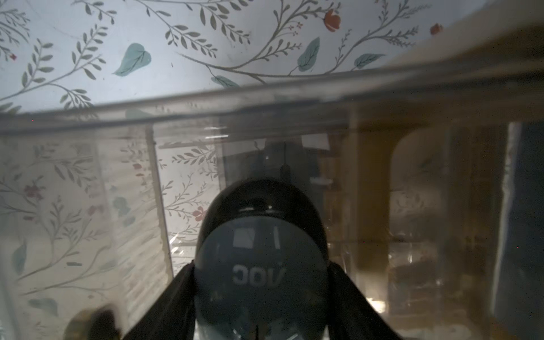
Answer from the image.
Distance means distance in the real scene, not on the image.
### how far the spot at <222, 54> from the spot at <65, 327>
My estimate is 10.6in.

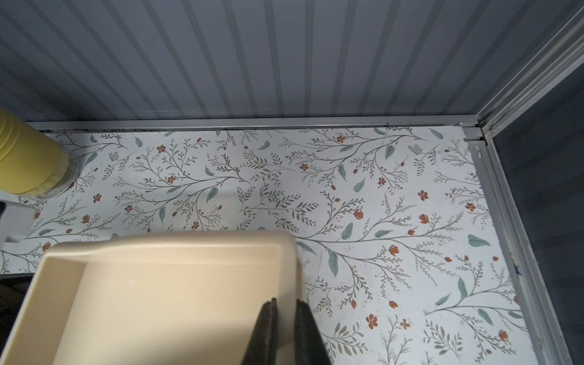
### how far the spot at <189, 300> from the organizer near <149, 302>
My estimate is 1.2in.

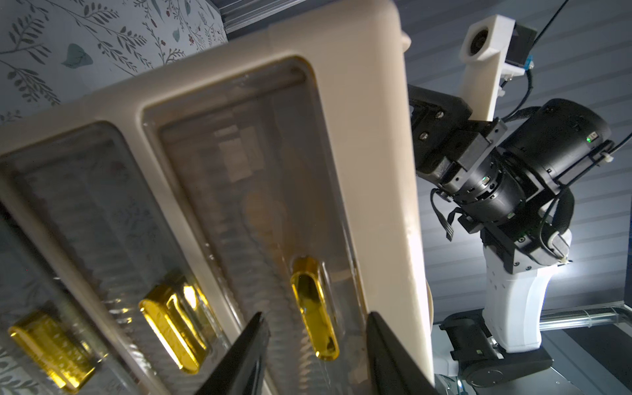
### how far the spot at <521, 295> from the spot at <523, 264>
My estimate is 2.0in.

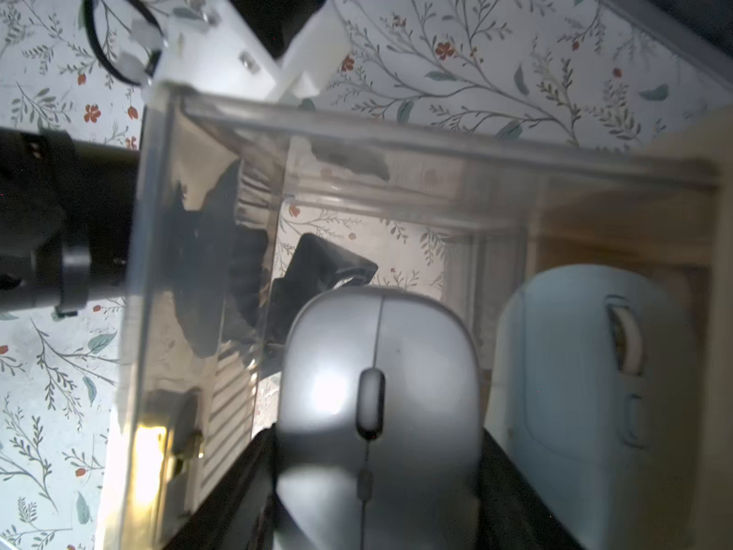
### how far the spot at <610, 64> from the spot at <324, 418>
My estimate is 14.2in.

